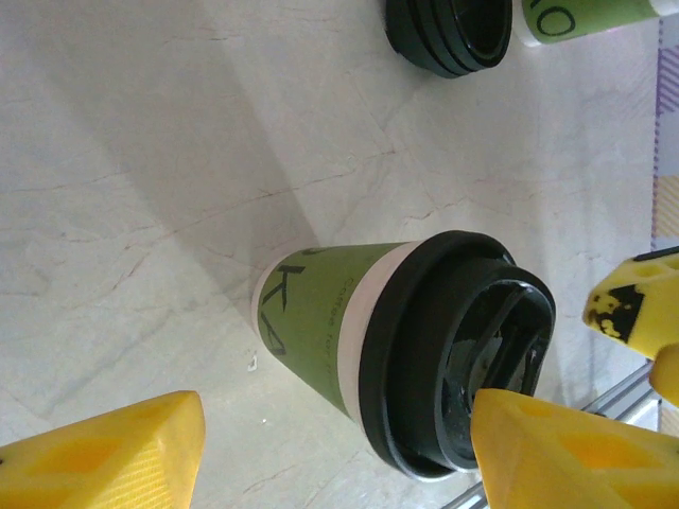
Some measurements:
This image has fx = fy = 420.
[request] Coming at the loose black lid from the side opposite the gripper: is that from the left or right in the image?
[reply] right
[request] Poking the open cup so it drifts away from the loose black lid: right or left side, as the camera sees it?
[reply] left
